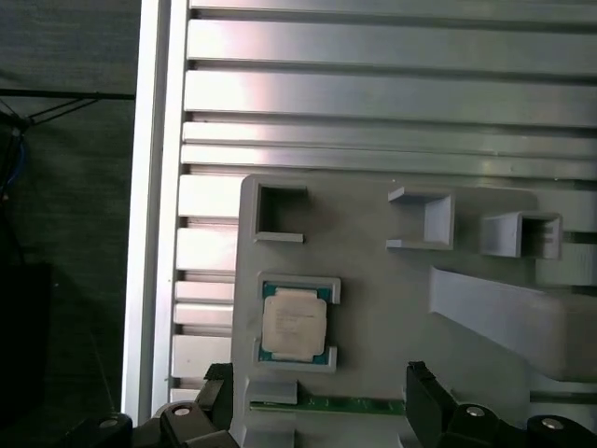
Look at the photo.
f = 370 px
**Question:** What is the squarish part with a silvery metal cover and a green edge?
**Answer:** A computer processor (CPU)

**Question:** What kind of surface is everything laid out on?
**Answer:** A ridged, silvery metal surface

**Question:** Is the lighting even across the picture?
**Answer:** No, the left edge is very dark while bright glare reflects off the metal slats.

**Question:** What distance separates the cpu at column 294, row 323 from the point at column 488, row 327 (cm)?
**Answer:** 12 cm

